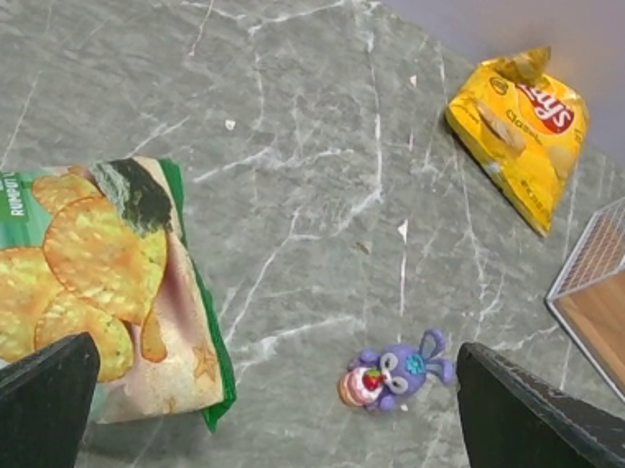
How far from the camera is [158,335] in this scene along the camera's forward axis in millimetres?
308

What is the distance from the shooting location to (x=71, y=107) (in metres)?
0.442

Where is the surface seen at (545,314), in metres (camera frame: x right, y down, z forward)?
(0.228, 0.079, 0.631)

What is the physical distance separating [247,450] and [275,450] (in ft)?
0.066

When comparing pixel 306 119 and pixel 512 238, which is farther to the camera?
pixel 512 238

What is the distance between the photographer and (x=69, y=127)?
0.433 m

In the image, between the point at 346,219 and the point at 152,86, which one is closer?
the point at 152,86

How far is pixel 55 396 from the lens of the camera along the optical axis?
0.123 metres

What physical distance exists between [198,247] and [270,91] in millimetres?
178

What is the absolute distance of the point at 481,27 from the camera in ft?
2.466

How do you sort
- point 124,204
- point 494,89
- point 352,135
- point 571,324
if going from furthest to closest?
point 494,89 → point 571,324 → point 352,135 → point 124,204

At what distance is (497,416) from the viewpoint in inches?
4.59

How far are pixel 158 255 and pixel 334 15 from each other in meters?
0.414

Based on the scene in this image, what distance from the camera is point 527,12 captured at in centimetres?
73.1

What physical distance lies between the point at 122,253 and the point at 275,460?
17.7 centimetres

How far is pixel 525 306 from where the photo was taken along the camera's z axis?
2.034 ft

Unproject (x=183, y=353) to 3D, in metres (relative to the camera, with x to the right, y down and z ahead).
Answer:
(-0.064, 0.059, 0.314)

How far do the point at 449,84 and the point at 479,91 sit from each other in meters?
0.038

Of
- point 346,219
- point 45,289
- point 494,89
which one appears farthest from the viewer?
point 494,89

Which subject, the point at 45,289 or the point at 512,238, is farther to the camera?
the point at 512,238

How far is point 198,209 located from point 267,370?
12.5 cm

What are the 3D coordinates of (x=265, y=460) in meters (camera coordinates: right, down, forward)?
(-0.030, 0.145, 0.401)

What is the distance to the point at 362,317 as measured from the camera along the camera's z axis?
0.500 m
